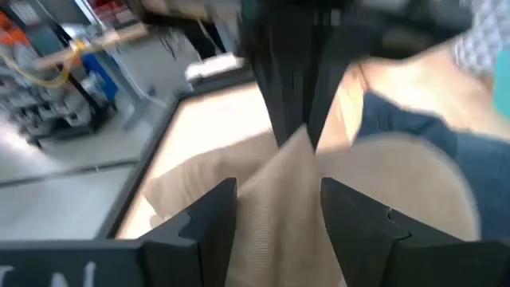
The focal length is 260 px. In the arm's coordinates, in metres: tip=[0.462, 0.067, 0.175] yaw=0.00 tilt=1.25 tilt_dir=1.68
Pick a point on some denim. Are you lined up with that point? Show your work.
Denim: at (480, 154)
Spot straight below the gripper: below the image
Offset right in the image ≈ 0.159 m
Offset up in the image ≈ 0.101 m
Image right, in the arm's axes = (cos(yaw), sin(yaw)) = (cos(0.00), sin(0.00)) = (1.000, 0.000)
Image up, in the arm's axes = (-sin(yaw), cos(yaw)) = (0.000, 1.000)
Move = offset right × image right + offset up × image up = 0.159 × (1.000, 0.000) + 0.101 × (0.000, 1.000) = (0.159, 0.101) m
New position = tip + move = (0.462, 0.067) + (0.159, 0.101) = (0.621, 0.168) m
Length of the move = √(0.159² + 0.101²) = 0.188 m
Lined up (within 0.02 m)? 0.188 ≥ 0.02, so no
